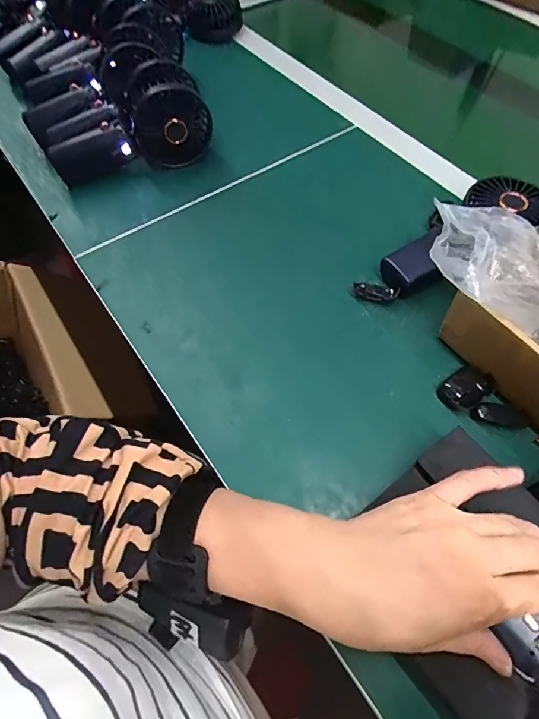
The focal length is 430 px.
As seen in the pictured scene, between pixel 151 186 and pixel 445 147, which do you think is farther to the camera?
pixel 445 147

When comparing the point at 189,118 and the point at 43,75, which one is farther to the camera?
the point at 43,75

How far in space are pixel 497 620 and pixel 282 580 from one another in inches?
4.36

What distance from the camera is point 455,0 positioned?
867 mm

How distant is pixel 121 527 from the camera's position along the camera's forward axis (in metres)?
0.24

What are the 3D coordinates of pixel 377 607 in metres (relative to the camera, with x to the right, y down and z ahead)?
(0.055, 0.126, 0.221)

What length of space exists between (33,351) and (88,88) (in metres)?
0.95

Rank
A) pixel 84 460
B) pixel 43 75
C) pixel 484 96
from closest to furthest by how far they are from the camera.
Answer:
pixel 84 460 < pixel 43 75 < pixel 484 96

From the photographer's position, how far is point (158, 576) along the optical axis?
253 mm

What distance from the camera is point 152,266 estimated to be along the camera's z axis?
1.545 feet

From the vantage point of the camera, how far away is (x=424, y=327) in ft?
1.36

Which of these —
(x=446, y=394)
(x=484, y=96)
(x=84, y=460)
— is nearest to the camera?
(x=84, y=460)

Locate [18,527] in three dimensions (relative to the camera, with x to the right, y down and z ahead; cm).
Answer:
(-14.9, 10.0, 25.8)

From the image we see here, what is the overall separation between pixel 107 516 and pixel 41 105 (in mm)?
623

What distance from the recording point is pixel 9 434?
0.922ft

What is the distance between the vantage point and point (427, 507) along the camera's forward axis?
0.26m

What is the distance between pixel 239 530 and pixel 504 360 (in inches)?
9.90

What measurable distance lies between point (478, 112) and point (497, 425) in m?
1.18

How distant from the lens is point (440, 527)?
0.24 meters

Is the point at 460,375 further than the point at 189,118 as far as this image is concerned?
No

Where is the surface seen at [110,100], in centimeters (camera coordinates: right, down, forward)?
(-20.3, -33.1, 55.4)

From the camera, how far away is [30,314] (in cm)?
116.9

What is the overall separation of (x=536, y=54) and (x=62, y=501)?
1.09 meters
